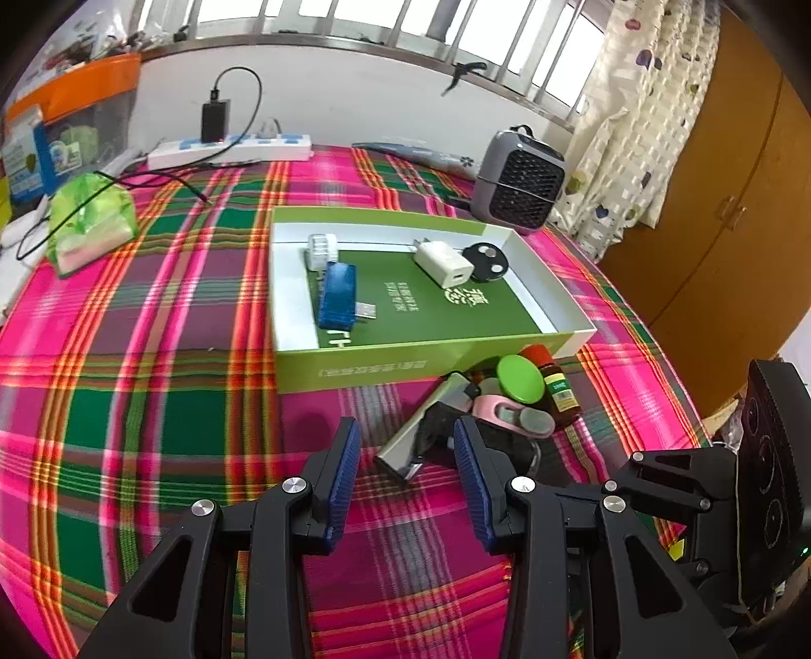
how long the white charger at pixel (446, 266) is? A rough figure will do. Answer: Around 49 mm, longest side.
